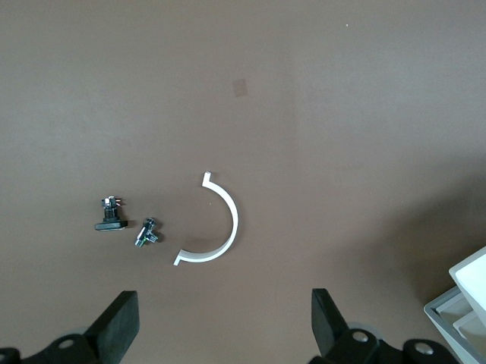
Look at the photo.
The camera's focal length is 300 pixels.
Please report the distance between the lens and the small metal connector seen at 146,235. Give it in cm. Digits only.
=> 57.5
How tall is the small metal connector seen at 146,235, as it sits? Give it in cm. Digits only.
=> 1.6
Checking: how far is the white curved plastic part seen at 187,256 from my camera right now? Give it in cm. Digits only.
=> 58.4
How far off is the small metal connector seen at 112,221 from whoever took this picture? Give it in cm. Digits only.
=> 57.2
